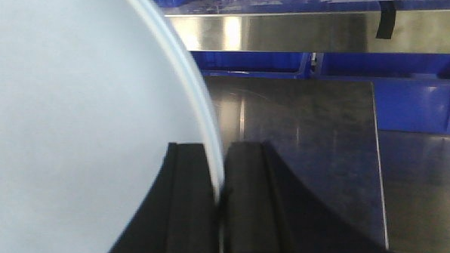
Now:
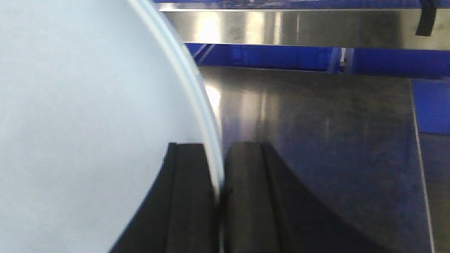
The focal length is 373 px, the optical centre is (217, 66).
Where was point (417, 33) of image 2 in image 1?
[377, 36]
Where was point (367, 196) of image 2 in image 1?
hidden
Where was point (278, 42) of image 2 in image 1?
[242, 48]
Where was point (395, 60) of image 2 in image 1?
[366, 58]
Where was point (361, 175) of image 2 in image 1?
[319, 190]
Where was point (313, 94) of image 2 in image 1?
[275, 102]
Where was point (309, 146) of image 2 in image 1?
hidden
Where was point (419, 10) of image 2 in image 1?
[379, 12]
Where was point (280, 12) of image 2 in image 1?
[239, 17]
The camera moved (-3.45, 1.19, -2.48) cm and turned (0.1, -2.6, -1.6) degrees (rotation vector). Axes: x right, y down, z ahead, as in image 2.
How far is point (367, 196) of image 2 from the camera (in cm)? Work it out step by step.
Same point in image 1: hidden, so can't triangulate
Estimated depth ≈ 35.3 cm
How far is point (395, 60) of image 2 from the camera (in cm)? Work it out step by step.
Same point in image 1: (366, 58)
Lens distortion: small
With the camera's turn undone = (366, 58) rotated by (-0.1, 2.6, 1.6) degrees = (386, 63)
Shift in x = 386 − 395 = -9 px, too small to triangulate
Estimated depth ≈ 113.9 cm
